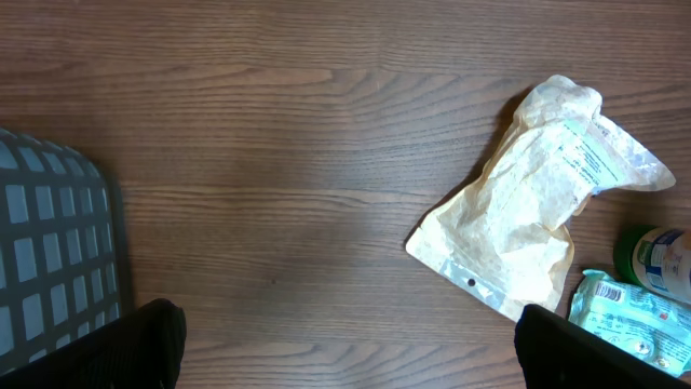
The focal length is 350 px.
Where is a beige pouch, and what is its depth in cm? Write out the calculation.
Location: (492, 239)
Opposite edges: (460, 287), (614, 124)
Size in pixels = sqrt((614 - 460)**2 + (287 - 124)**2) = 224 px
True size ~ 20.9 cm
Distance from the camera = focal length * true size / size in pixels = 350 * 20.9 / 224 = 32.7 cm
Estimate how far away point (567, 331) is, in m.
0.076
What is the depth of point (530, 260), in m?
0.333
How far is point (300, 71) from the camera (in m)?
0.359
